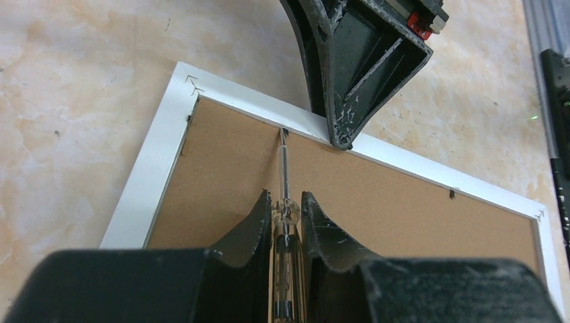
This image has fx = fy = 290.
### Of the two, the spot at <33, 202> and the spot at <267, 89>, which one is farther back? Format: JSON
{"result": "spot at <267, 89>"}

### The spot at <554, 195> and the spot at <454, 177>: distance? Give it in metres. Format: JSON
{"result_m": 0.19}

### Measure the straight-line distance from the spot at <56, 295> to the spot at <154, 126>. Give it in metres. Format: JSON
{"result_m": 0.14}

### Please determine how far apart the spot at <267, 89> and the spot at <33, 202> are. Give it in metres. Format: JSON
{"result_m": 0.16}

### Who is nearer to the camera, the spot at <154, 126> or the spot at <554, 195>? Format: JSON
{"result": "spot at <154, 126>"}

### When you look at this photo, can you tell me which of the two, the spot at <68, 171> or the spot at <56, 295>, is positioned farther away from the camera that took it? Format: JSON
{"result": "spot at <68, 171>"}

